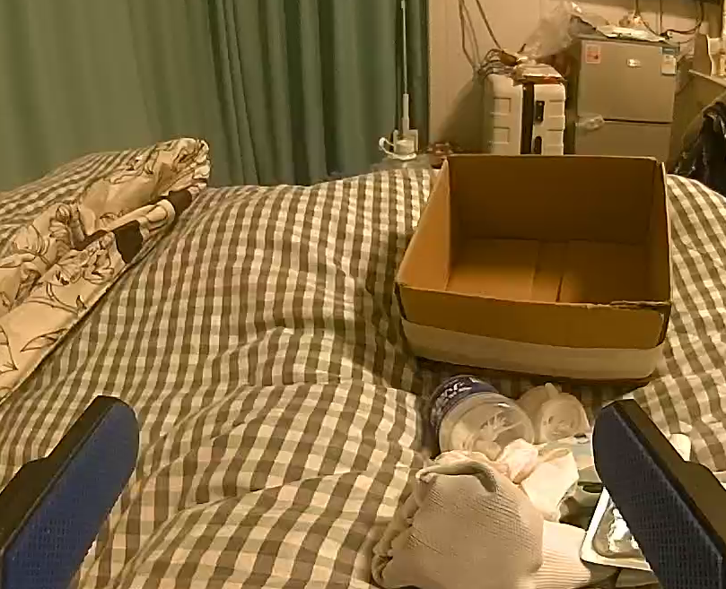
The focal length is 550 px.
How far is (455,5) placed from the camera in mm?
2033

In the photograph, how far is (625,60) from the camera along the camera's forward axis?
1.71 metres

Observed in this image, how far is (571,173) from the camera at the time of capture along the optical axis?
0.51 m

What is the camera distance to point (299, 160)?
248.0 centimetres

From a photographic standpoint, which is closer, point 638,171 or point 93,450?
point 93,450

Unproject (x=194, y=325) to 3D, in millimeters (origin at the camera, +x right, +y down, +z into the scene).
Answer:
(-163, 32, 519)

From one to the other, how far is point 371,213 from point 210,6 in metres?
1.95

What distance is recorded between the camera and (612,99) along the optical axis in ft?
5.83

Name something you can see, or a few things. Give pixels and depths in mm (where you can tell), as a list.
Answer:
- clear plastic bottle [474,417]
- fridge [622,95]: 1765 mm
- silver blister pack [610,538]: 261 mm
- empty cardboard box [537,296]
- white sock [471,538]: 237 mm

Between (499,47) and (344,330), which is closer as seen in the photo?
(344,330)

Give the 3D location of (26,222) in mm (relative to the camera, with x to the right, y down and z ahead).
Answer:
(-402, -77, 568)

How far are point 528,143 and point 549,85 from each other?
8.91 inches

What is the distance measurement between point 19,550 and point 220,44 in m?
2.44

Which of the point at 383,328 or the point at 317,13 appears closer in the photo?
the point at 383,328

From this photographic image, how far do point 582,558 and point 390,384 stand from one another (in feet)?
0.79

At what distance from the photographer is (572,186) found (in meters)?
0.52

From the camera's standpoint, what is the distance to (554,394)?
413mm

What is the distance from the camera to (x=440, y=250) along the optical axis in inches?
21.49
